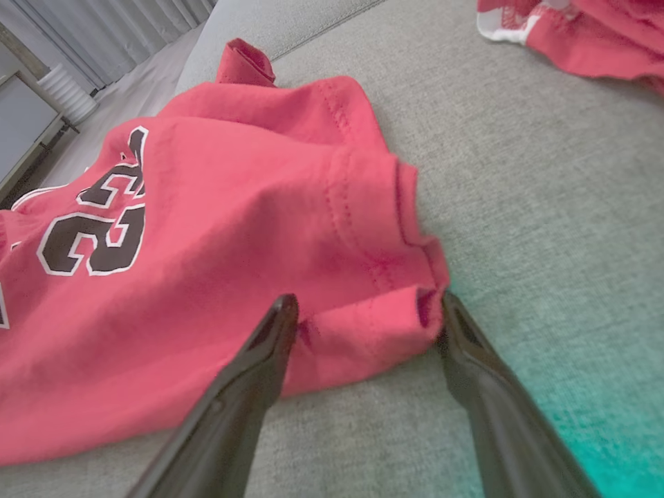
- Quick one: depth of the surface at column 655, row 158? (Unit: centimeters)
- Approx. 8.9cm.
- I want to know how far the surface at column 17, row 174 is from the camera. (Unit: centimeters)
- Approx. 214.8cm.
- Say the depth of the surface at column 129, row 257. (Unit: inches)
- Approx. 6.7in.
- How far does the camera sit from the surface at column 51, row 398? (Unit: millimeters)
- Approx. 139mm.
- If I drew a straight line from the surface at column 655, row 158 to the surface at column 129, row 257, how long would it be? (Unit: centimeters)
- Approx. 20.7cm.
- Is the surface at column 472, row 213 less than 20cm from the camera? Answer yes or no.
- Yes.
